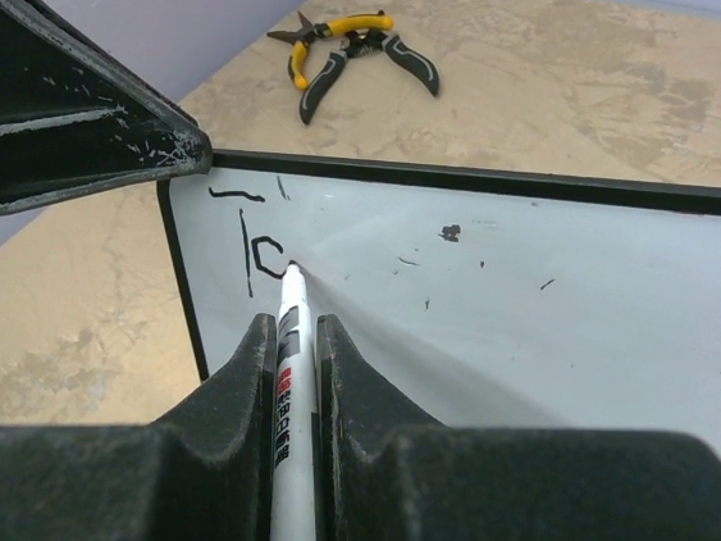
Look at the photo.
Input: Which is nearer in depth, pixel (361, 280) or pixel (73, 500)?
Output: Pixel (73, 500).
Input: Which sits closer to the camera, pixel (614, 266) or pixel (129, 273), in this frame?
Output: Pixel (614, 266).
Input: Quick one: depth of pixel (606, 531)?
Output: 3.1 centimetres.
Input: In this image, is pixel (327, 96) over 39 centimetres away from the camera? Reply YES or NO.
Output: YES.
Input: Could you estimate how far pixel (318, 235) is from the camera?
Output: 19.2 centimetres.
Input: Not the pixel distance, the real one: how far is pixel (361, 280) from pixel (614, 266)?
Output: 7.8 centimetres.
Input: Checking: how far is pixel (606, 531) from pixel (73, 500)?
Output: 3.1 centimetres.
